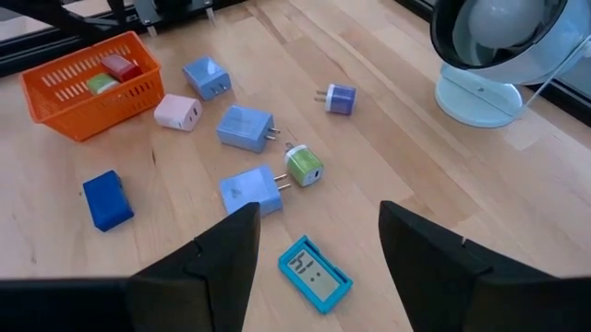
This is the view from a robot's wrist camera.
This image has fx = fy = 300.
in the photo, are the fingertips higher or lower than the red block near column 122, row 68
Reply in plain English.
The fingertips are lower in the photo.
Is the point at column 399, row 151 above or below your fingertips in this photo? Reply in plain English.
In the photo, the point at column 399, row 151 is above the fingertips.
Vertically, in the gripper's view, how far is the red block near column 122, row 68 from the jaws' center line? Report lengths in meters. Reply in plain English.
That's 0.035 meters up, gripper frame.
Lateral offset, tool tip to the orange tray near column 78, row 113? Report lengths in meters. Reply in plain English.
I'd say 0.267 meters left.
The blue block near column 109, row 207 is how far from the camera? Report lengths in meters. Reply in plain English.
It's about 0.314 meters away.
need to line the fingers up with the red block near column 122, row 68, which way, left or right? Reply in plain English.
From what I can see, left.
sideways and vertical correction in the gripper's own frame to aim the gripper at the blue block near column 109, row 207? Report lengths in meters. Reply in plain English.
Move the gripper 0.205 meters left and 0.097 meters down.
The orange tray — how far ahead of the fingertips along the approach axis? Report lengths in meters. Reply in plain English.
Looks like 0.256 meters.
